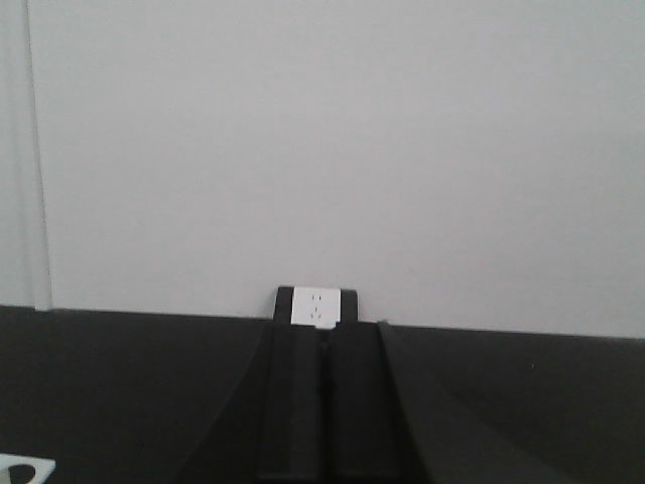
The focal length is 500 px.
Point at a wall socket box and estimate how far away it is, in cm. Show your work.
Position in the image: (316, 305)
Endpoints: (293, 306), (340, 309)
Apparent span = sqrt((340 - 293)^2 + (309 - 306)^2) = 47 px
True span: about 8.4 cm
Distance from the camera = focal length * true span / apparent span = 500 * 8.4 / 47 = 89.4 cm
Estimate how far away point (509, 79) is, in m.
0.840
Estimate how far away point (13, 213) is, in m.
0.900
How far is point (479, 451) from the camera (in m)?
0.068
